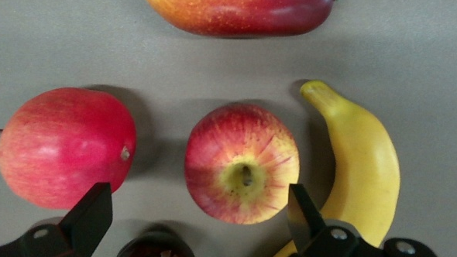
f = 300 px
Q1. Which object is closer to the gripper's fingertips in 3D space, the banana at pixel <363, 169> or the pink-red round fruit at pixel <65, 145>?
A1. the pink-red round fruit

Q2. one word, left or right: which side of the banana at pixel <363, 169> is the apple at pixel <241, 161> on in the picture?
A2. left

